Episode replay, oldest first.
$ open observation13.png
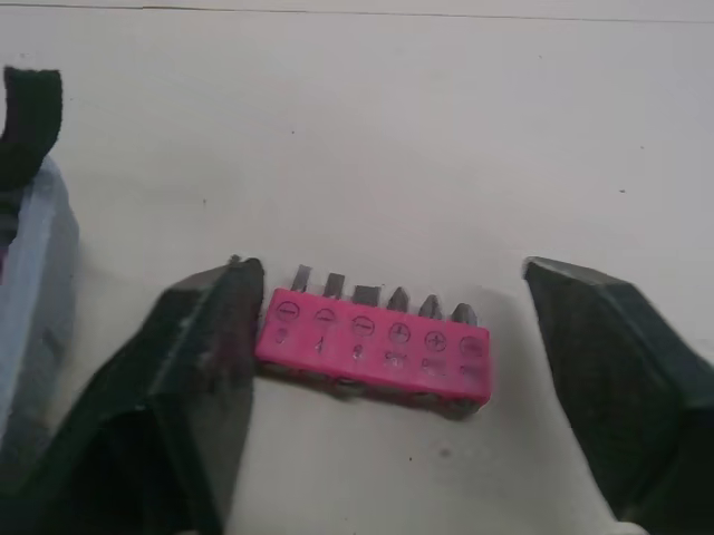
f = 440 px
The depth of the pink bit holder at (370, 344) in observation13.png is 3.7 inches.
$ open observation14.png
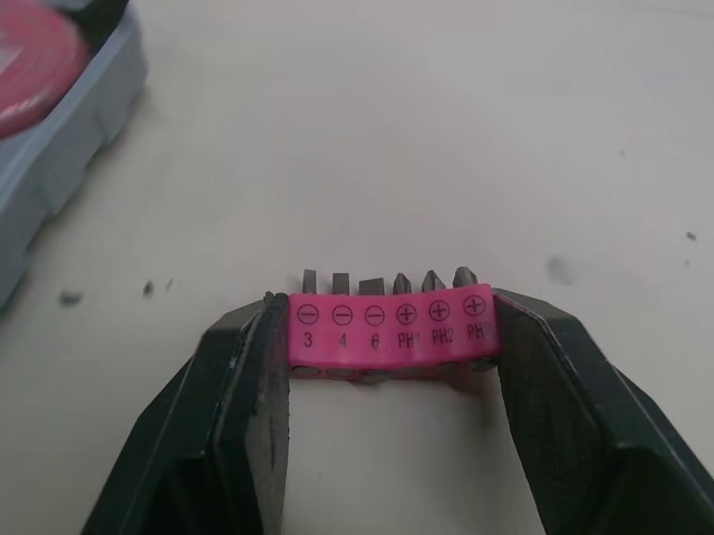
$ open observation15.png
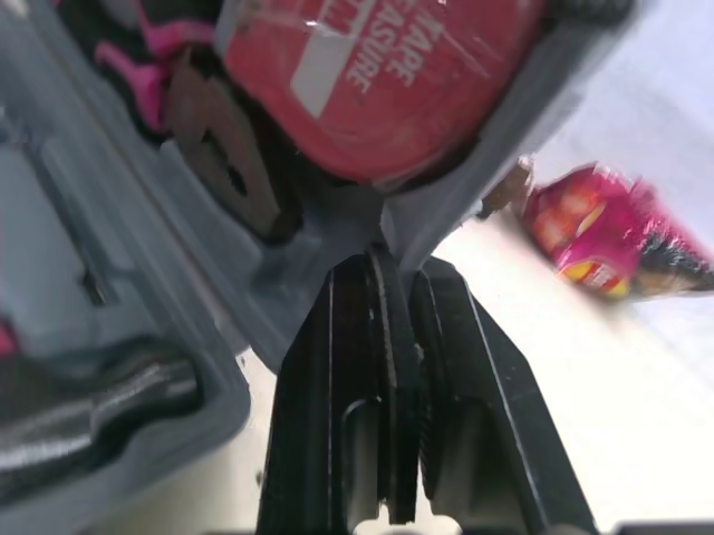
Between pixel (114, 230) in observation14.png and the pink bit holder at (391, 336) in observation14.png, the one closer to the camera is the pink bit holder at (391, 336) in observation14.png.
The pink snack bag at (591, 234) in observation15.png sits 15.8 inches from the camera.
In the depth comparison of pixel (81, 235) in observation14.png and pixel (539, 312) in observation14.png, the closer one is pixel (539, 312) in observation14.png.
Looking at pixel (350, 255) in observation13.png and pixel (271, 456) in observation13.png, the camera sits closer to pixel (271, 456) in observation13.png.
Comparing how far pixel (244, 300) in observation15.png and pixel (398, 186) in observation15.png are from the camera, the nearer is pixel (398, 186) in observation15.png.
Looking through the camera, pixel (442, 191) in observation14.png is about 5.1 inches away.
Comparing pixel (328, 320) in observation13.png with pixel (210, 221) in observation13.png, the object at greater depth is pixel (210, 221) in observation13.png.
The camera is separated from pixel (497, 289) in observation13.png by 4.4 inches.
